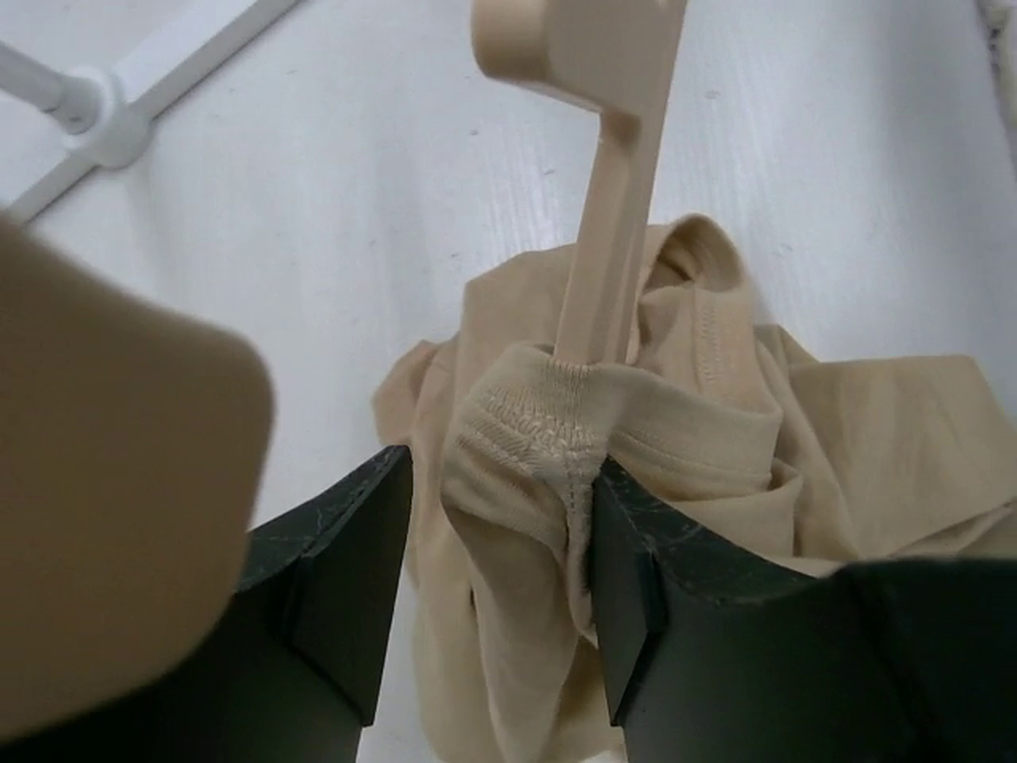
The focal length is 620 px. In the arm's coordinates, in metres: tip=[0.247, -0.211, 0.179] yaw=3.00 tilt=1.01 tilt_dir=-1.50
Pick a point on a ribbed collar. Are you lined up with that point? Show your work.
Ribbed collar: at (541, 429)
Spot straight below the gripper: (488, 458)
Offset right in the picture ≈ 0.015 m
Offset up in the picture ≈ 0.006 m
Picture right, in the arm's axes = (cos(yaw), sin(yaw)) = (cos(3.00), sin(3.00)) = (-0.990, 0.141)
Picture up, in the arm's axes = (-sin(yaw), cos(yaw)) = (-0.141, -0.990)
Move = offset right * picture right + offset up * picture up = 0.015 * (-0.990, 0.141) + 0.006 * (-0.141, -0.990) = (-0.016, -0.004) m
Target = tip + move = (0.247, -0.211) + (-0.016, -0.004) = (0.231, -0.215) m
Distance to move = sqrt((-0.016)^2 + (-0.004)^2) = 0.016 m
Lined up (within 0.02 m)? 0.016 < 0.02, so yes
